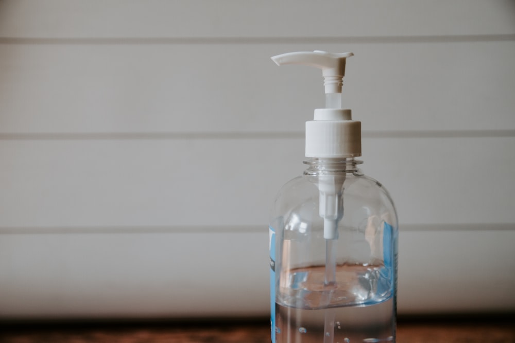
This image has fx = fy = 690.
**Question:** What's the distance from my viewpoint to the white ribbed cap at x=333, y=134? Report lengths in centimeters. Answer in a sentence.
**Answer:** The camera is separated from the white ribbed cap at x=333, y=134 by 39.5 cm.

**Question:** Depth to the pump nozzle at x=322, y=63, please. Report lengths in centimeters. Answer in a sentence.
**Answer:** The estimated depth of the pump nozzle at x=322, y=63 from the camera is 39.6 cm.

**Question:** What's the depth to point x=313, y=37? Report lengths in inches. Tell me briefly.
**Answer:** The depth of point x=313, y=37 is 19.2 in.

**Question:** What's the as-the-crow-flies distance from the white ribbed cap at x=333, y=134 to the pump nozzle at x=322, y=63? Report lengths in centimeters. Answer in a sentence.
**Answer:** The vector from the white ribbed cap at x=333, y=134 to the pump nozzle at x=322, y=63 has a length of 4.1 cm.

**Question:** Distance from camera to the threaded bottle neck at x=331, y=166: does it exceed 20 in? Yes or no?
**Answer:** No.

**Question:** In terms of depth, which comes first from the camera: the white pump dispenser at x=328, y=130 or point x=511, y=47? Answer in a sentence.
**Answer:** Measured from the camera, the closer of the white pump dispenser at x=328, y=130 and point x=511, y=47 is the white pump dispenser at x=328, y=130.

